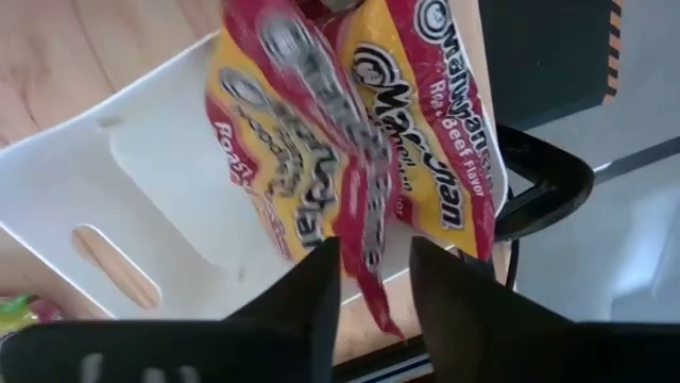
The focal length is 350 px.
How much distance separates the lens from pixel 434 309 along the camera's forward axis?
0.08m

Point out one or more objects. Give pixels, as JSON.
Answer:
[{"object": "red crinkly beef ramen packet", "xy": [351, 138]}]

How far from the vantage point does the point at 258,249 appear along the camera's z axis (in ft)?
0.81

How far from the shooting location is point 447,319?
0.07 meters

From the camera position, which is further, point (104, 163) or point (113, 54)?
point (104, 163)

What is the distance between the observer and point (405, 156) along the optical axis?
0.470 feet

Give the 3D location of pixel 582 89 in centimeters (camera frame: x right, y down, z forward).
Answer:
(74.6, -32.5, 106.2)

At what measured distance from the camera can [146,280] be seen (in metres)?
0.25

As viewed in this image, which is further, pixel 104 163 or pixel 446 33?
pixel 104 163

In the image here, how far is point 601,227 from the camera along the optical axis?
1.31 meters

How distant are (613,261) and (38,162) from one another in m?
1.78

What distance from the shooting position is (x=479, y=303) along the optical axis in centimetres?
6.4

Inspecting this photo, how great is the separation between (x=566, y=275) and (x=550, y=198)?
4.719ft

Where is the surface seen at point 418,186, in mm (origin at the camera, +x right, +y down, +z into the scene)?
(33, -3, 156)

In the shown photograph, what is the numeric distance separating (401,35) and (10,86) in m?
0.22

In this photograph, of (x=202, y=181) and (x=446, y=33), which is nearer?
(x=446, y=33)

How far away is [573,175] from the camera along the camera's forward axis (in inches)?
8.85

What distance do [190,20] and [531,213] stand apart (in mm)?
234
